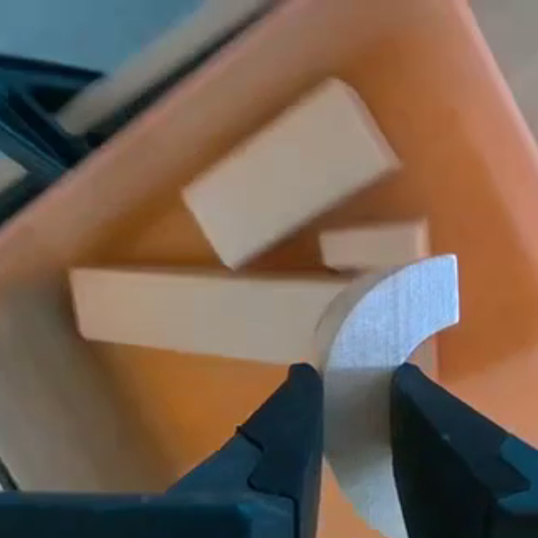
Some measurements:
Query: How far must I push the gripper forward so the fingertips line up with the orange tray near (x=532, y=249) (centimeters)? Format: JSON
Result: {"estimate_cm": 7.5}
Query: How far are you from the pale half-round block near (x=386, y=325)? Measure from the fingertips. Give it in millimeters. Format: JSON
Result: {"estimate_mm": 17}
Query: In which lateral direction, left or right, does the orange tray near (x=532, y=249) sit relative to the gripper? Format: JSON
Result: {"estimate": "right"}
